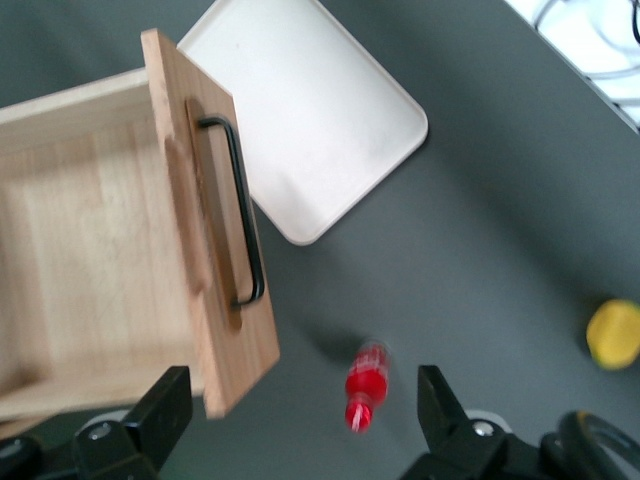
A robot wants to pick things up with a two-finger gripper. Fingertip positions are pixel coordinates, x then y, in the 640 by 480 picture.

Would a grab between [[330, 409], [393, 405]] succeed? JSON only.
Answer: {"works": true}

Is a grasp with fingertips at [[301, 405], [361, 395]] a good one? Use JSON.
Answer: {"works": false, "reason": "finger_hits_object"}

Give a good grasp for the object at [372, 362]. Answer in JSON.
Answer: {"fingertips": [[340, 394], [384, 407]]}

